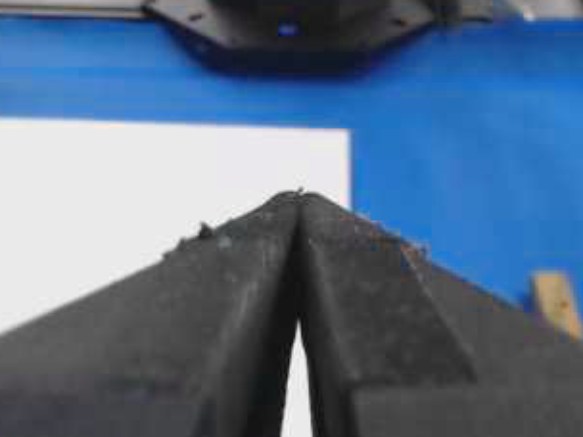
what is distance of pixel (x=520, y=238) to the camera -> ~61.1 centimeters
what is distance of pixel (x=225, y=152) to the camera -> ~66.0 centimeters
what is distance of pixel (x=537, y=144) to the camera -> ~68.3 centimeters
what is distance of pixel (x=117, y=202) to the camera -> ~61.9 centimeters
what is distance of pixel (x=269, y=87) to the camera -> ~72.4 centimeters
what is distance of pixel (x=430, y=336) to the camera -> ~7.9 centimeters
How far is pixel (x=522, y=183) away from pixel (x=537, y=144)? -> ~4.2 centimeters
